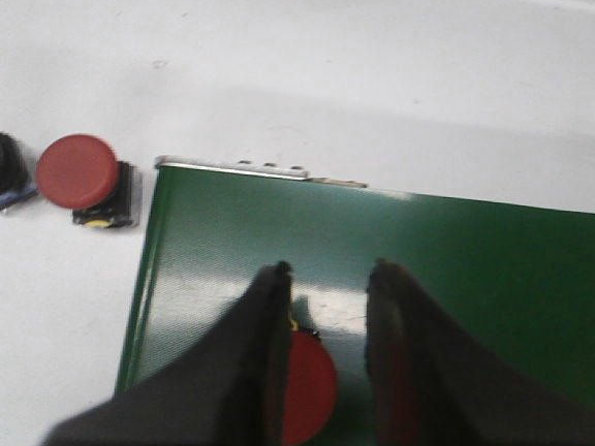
* **the red button near (76,167) z-depth:** 25.2cm.
* **width of the red button near (76,167) in scene:** 3.9cm.
